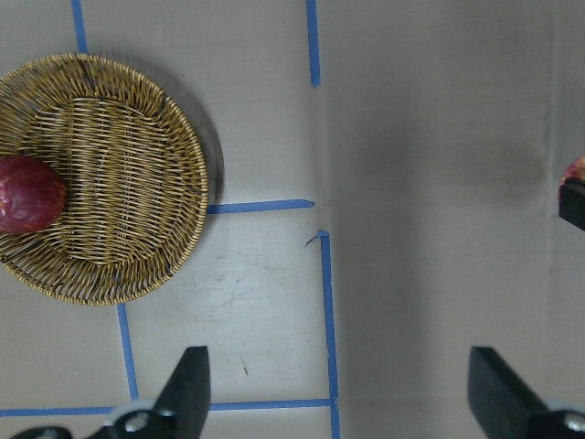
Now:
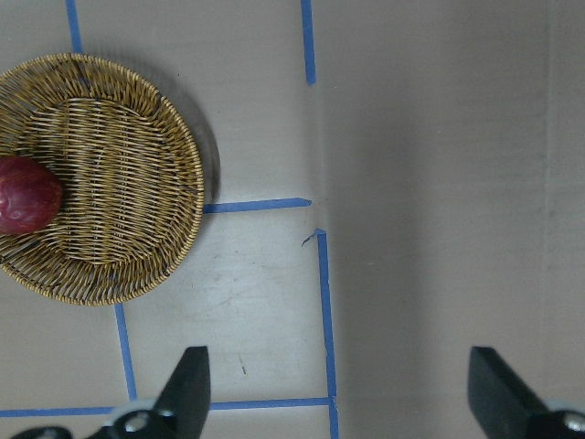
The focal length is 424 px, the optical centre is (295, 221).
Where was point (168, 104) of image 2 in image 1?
[173, 105]
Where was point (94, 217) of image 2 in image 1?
[98, 217]
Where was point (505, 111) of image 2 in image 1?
[508, 114]
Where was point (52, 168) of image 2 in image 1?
[56, 168]
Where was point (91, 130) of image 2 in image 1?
[96, 130]
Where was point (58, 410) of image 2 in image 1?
[59, 409]
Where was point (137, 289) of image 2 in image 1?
[140, 289]
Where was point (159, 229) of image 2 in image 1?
[162, 229]
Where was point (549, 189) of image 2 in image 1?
[552, 192]
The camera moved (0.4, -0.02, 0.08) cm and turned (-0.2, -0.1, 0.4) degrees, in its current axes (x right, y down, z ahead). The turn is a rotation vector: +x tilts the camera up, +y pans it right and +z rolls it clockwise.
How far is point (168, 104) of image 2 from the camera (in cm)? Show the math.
Match in image 1: (173, 105)
Lens distortion: small
Corrected for the turn = (173, 105) rotated by (0.2, 0.1, -0.4) degrees = (173, 104)
Disparity in x = 173 - 168 = 5 px, too small to triangulate
Depth by eye: about 40.1 cm
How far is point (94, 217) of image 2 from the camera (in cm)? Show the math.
Match in image 1: (98, 217)
Lens distortion: small
Corrected for the turn = (98, 217) rotated by (0.2, 0.1, -0.4) degrees = (99, 217)
Disparity in x = 99 - 94 = 5 px, too small to triangulate
Depth by eye: about 45.9 cm
